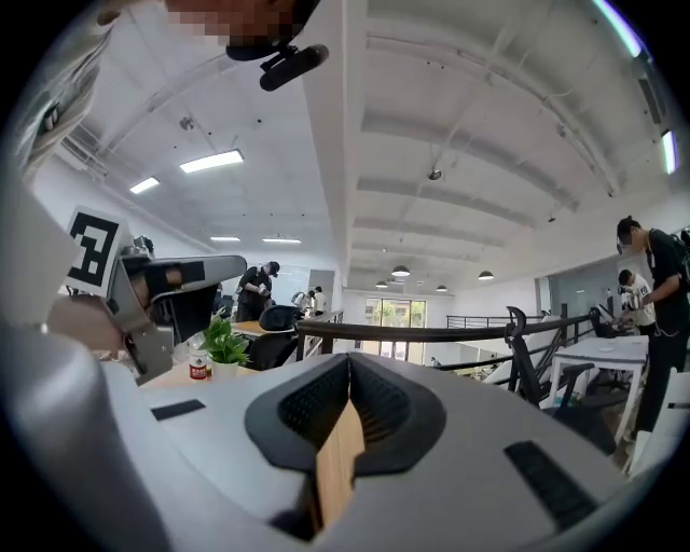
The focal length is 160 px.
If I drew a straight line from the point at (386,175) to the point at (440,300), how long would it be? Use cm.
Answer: Approx. 618.9 cm
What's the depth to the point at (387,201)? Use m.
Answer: Approx. 3.770 m
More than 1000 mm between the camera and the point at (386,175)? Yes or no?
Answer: Yes
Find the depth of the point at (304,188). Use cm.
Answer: Approx. 359.7 cm
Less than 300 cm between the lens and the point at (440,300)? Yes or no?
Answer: No
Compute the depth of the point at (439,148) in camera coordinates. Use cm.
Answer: Approx. 214.7 cm
